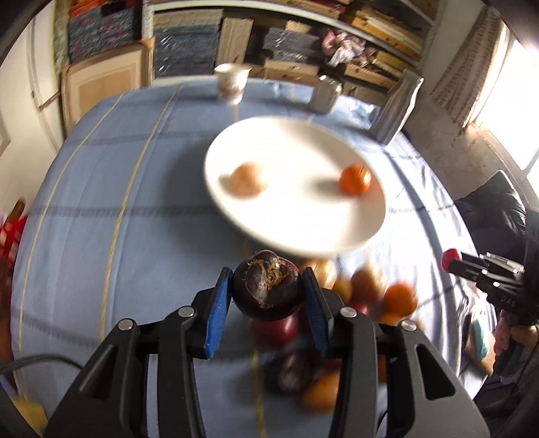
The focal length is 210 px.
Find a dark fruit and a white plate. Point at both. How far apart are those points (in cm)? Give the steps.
Dark fruit: pixel (266, 283), depth ≈ 10.7 cm
White plate: pixel (302, 215), depth ≈ 25.4 cm
Offset across the image ≈ 6.0 cm
Depth offset = 25.4 - 10.7 = 14.7 cm
Distance = √(offset across the image² + depth offset²) = √(6.0² + 14.7²) = 15.9 cm
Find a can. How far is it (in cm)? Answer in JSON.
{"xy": [328, 89], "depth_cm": 39.2}
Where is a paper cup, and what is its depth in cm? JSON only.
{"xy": [232, 76], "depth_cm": 34.3}
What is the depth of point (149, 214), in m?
0.222
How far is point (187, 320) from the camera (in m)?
0.069
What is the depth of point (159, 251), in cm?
20.1
